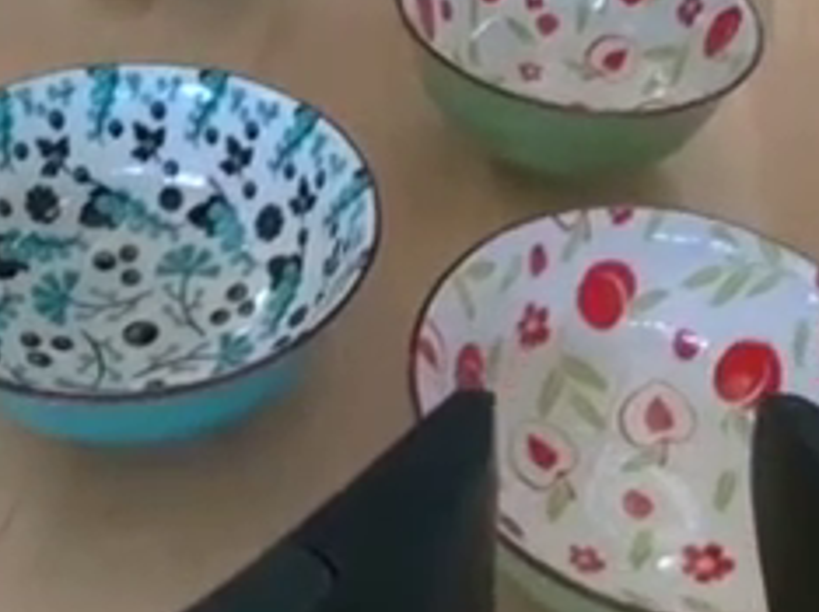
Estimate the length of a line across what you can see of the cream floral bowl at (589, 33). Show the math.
Physical size ≈ 12.5 cm
Opposite edges: (421, 45), (761, 45)
Size in pixels = 761 - 421 = 340 px
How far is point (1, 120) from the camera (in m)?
0.317
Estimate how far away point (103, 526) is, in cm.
28.8
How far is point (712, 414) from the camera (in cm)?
32.8
